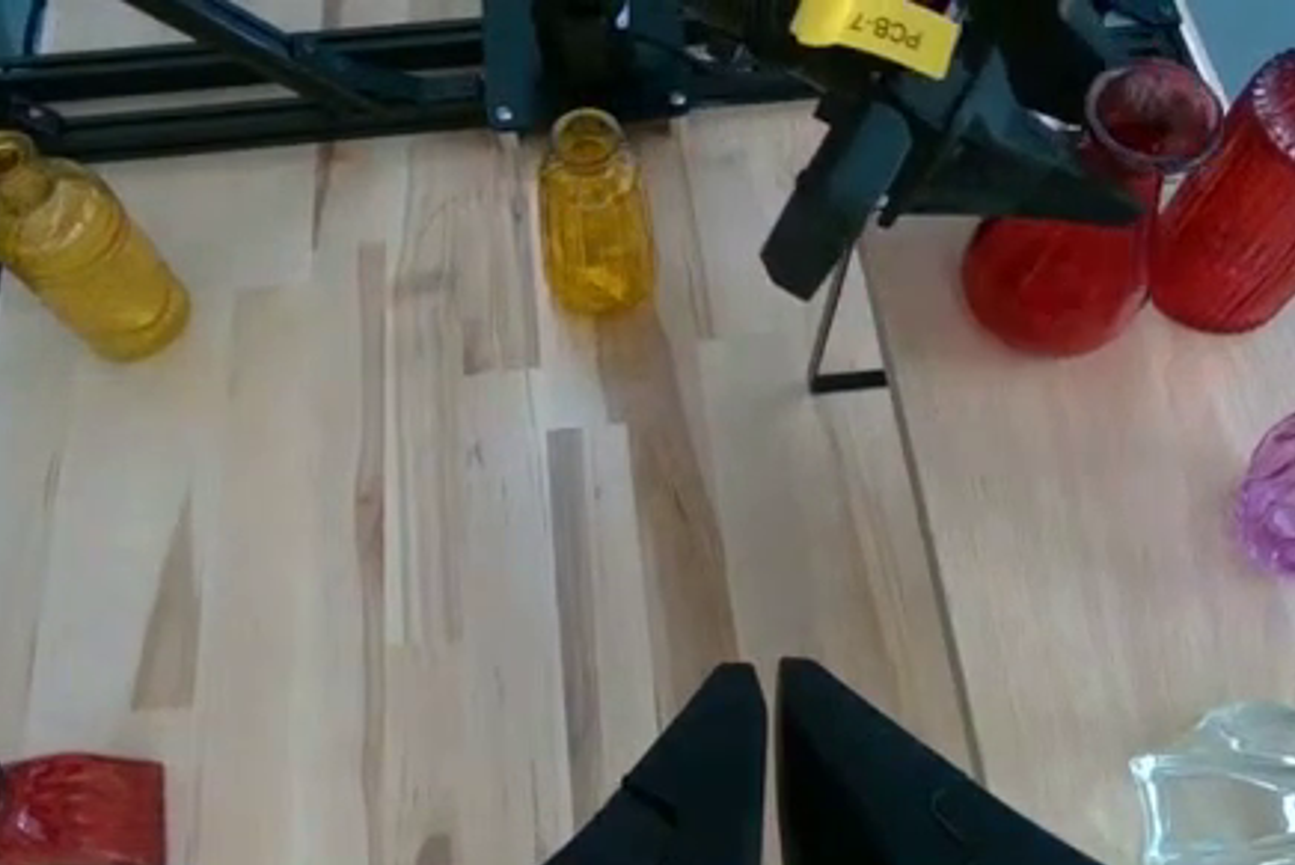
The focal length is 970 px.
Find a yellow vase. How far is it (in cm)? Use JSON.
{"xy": [63, 236], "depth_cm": 46.4}
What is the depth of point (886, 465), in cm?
51.9
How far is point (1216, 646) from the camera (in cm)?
33.1
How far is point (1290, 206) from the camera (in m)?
0.318
